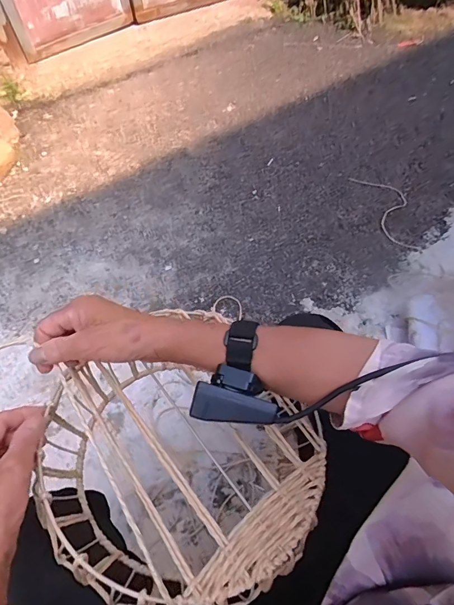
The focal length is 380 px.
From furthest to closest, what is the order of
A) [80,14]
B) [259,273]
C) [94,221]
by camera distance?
1. [80,14]
2. [94,221]
3. [259,273]

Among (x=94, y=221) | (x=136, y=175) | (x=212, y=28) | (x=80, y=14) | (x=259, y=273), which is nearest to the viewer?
(x=259, y=273)

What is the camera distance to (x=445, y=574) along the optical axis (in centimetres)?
33.5

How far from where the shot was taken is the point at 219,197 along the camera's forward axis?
53.73 inches

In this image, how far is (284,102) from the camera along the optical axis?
1669 mm

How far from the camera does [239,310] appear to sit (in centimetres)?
109.8

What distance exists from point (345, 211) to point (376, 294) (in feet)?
1.137

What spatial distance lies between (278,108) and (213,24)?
2.870 ft

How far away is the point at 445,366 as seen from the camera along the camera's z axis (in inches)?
11.00

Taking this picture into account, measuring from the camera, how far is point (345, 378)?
30.4 centimetres

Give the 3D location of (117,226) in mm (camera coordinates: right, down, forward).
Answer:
(-377, -261, 1297)

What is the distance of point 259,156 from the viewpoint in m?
1.490

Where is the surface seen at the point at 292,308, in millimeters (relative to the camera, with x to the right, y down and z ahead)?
(192, 17, 1105)

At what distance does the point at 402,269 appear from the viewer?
1.197m

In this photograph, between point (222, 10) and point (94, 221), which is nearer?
point (94, 221)

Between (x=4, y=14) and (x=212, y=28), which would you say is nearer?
(x=4, y=14)

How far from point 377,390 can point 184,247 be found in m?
1.017

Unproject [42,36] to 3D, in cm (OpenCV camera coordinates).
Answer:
(-89.6, -129.2, 182.2)

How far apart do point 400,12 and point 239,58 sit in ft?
3.348

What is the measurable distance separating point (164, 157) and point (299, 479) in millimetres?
1389

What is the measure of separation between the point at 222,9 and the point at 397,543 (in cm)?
257.3

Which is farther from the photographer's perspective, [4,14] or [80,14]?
[80,14]

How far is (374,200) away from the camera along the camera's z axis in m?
1.373
